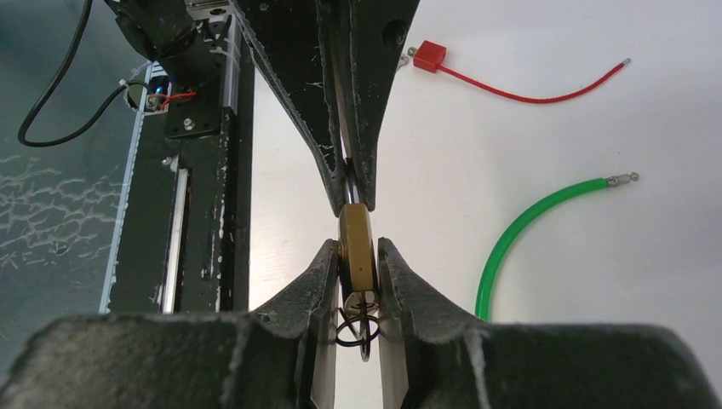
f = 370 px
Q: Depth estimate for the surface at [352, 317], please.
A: about 11.9 cm
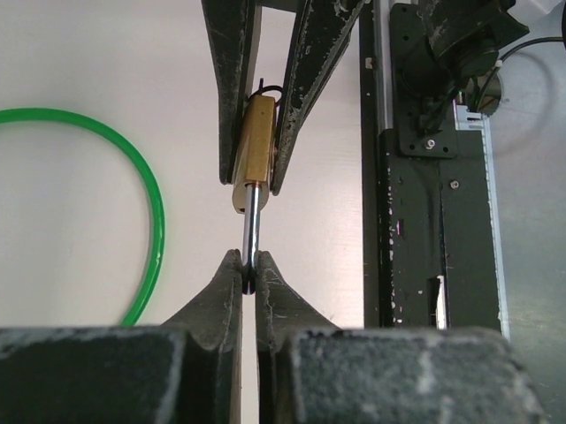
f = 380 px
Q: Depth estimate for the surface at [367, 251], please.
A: about 42.6 cm
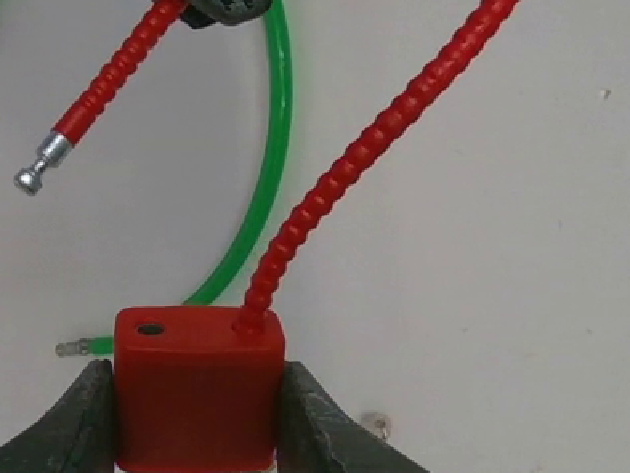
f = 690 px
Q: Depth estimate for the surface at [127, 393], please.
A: about 12.7 cm
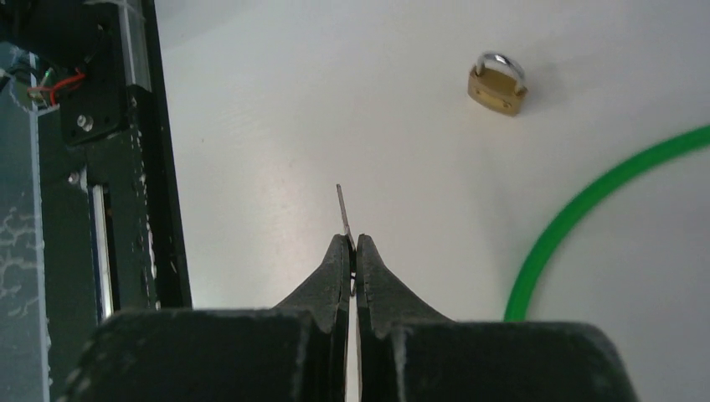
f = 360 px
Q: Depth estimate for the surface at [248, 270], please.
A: about 28.1 cm
